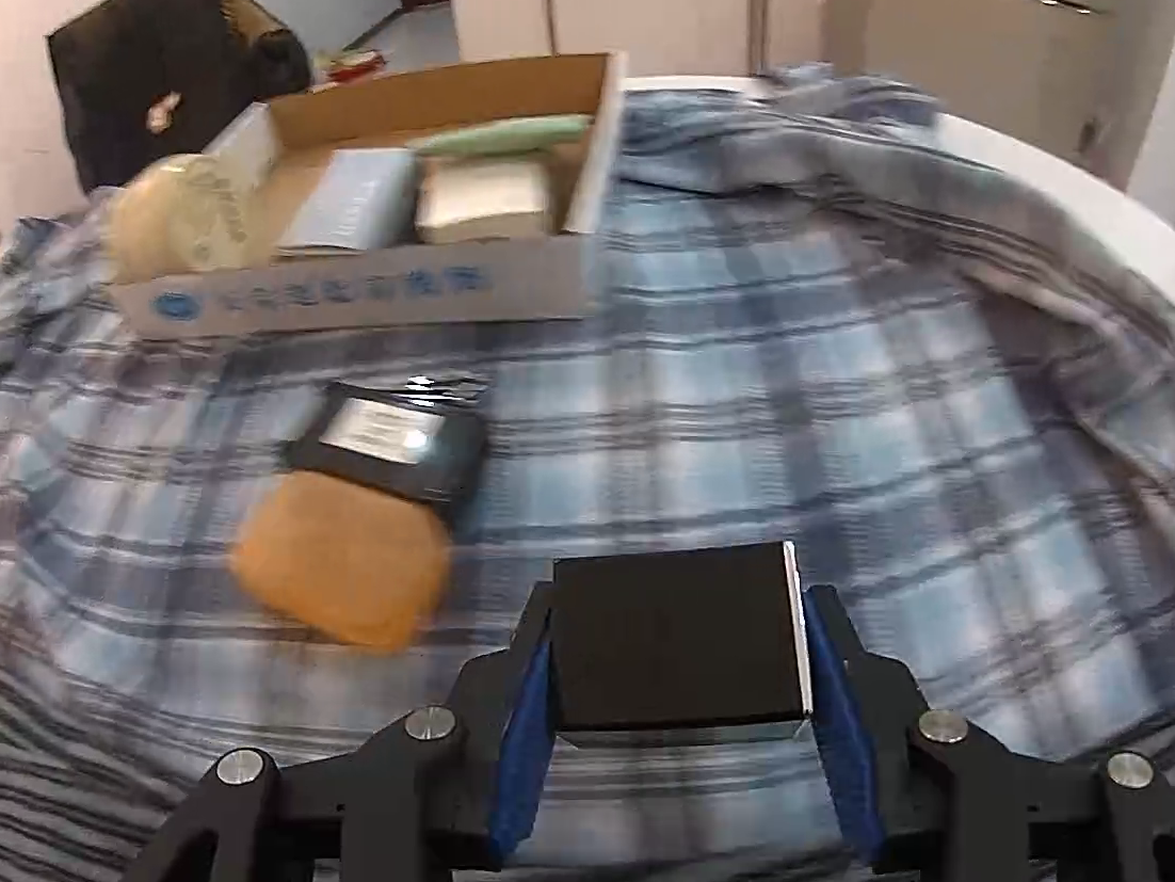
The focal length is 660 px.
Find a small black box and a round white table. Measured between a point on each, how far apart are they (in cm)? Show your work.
Small black box: at (681, 643), depth ≈ 9.7 cm
Round white table: at (1161, 233), depth ≈ 30.6 cm
Difference in the image plane ≈ 33.1 cm
Depth difference = 30.6 - 9.7 = 20.9 cm
Straight-line distance = sqrt(difference in the image plane^2 + depth difference^2) = sqrt(33.1^2 + 20.9^2) = 39.1 cm
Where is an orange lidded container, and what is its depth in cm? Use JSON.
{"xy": [345, 568], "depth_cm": 15.4}
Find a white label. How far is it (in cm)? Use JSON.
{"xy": [388, 441], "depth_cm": 18.1}
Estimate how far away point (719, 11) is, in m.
1.376
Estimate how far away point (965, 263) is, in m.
0.245
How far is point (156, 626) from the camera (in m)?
0.154
